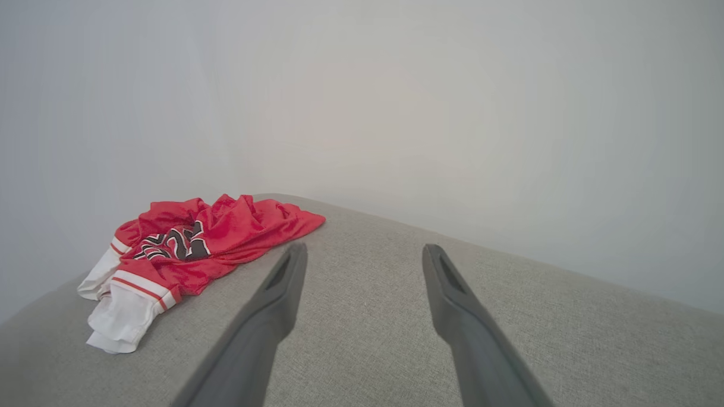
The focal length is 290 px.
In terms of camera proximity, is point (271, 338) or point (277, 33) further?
point (277, 33)

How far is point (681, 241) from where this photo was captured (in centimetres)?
39.7

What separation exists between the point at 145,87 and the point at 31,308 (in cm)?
62.5

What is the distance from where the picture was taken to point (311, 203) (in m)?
0.565

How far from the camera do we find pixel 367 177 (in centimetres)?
65.9

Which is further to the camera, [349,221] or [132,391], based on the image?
[349,221]

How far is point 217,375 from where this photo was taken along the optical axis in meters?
0.064

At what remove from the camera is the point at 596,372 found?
9.14 inches

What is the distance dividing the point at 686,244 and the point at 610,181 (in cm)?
13.2

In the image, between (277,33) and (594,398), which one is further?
(277,33)

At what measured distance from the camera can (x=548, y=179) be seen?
0.461m

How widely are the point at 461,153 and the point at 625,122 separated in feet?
0.734

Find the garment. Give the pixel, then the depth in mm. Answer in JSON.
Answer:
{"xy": [188, 249], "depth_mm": 366}

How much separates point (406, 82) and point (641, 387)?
489 millimetres

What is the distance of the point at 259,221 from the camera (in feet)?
1.347

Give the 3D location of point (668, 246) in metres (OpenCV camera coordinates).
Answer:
(0.437, 0.062, 0.408)

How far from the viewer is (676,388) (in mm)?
216

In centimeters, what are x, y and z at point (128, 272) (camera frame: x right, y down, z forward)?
(-26.4, 7.8, 32.9)
